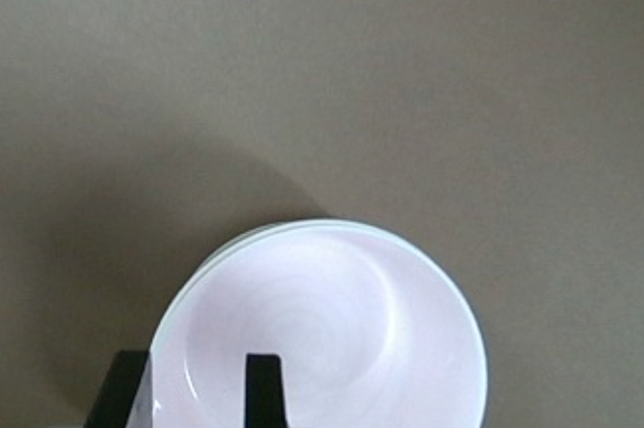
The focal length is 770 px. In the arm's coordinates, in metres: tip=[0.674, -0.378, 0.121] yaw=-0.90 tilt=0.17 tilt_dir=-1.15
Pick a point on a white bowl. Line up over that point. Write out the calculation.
White bowl: pixel (373, 331)
Where the gripper would land: (163, 226)
Offset right in the picture ~ 0.080 m
Offset up in the picture ~ -0.046 m
Picture right, in the arm's axes = (cos(yaw), sin(yaw)) = (cos(-0.90), sin(-0.90)) = (0.622, -0.783)
Picture up, in the arm's axes = (-sin(yaw), cos(yaw)) = (0.783, 0.622)
Move = offset right * picture right + offset up * picture up = 0.080 * (0.622, -0.783) + (-0.046) * (0.783, 0.622) = (0.014, -0.091) m
Goal = tip + move = (0.674, -0.378) + (0.014, -0.091) = (0.688, -0.469) m
Distance to move = sqrt(0.014**2 + (-0.091)**2) = 0.092 m
Lined up to begin with (within 0.02 m)? 0.092 >= 0.02, so no
